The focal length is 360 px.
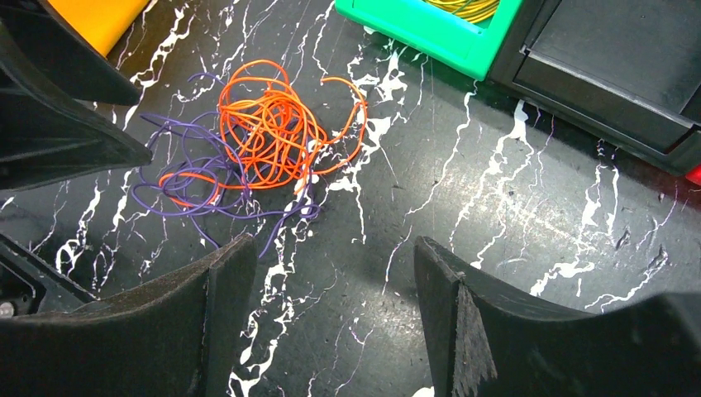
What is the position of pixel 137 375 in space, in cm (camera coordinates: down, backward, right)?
(3.2, -6.5, -3.9)

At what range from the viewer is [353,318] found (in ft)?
0.863

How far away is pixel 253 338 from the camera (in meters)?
0.283

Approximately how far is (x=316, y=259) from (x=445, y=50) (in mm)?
173

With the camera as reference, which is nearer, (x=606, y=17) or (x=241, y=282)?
(x=241, y=282)

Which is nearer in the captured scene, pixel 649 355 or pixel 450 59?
pixel 649 355

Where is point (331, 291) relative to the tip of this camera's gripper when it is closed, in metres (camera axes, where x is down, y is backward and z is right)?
(0.050, -0.120, -0.007)

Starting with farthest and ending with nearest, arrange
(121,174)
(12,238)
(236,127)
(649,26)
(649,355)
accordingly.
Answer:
1. (12,238)
2. (121,174)
3. (236,127)
4. (649,26)
5. (649,355)

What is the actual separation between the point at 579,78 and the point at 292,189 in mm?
204

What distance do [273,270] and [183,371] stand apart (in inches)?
8.00

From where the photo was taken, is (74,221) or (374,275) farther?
(74,221)

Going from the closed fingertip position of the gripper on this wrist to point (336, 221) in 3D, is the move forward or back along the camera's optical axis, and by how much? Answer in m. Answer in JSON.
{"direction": "forward", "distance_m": 0.125}

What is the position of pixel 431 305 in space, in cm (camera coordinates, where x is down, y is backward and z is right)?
(3.4, -11.6, 2.6)

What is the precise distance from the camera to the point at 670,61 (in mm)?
222

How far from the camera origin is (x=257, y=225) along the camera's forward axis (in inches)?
11.48

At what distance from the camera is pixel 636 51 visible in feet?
0.748

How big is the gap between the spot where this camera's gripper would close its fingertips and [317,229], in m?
0.130

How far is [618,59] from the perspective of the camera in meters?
0.230

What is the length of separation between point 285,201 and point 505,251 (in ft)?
0.546

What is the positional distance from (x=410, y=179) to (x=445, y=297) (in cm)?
17.0

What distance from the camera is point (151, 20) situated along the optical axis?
0.345m

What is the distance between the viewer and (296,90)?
0.967ft

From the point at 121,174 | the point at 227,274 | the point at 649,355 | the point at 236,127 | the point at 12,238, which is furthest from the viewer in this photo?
the point at 12,238

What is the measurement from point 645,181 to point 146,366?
0.275 metres

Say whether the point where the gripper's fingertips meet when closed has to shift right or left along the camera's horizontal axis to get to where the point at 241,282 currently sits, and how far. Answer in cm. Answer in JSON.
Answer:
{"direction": "left", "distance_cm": 3.1}

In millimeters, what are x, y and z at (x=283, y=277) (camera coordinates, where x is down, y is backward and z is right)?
(59, -281, -53)

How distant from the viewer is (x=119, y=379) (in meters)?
0.061
